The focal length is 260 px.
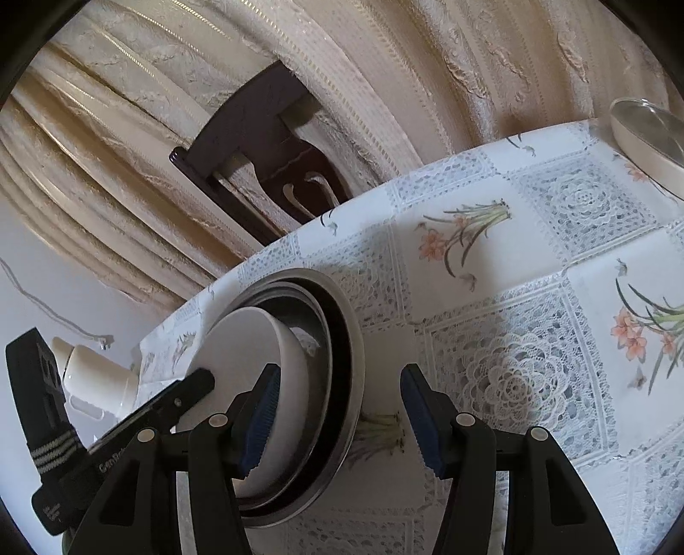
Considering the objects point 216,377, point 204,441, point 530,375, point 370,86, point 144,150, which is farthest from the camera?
point 144,150

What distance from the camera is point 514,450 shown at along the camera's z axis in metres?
0.061

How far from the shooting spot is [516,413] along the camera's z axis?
98mm

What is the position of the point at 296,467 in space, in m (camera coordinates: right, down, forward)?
(-0.020, 0.071, 0.095)

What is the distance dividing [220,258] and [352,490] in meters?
0.682

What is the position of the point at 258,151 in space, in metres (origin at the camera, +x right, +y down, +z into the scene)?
(-0.172, -0.300, 0.447)

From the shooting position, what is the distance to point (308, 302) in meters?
0.147

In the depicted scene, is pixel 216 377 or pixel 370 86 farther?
pixel 370 86

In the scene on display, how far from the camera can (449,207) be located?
18.7cm

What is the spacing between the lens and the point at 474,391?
0.380ft

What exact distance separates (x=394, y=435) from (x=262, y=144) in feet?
1.721

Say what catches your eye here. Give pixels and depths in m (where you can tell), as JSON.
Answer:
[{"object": "white bowl", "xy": [240, 354], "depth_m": 0.163}, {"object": "dish", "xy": [641, 141]}]

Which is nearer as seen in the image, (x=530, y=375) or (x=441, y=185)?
(x=530, y=375)

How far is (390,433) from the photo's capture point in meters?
0.129

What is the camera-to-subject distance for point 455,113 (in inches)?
12.64

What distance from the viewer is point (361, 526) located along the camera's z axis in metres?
0.105

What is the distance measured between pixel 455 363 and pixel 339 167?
48.6 centimetres

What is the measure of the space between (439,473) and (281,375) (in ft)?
0.240
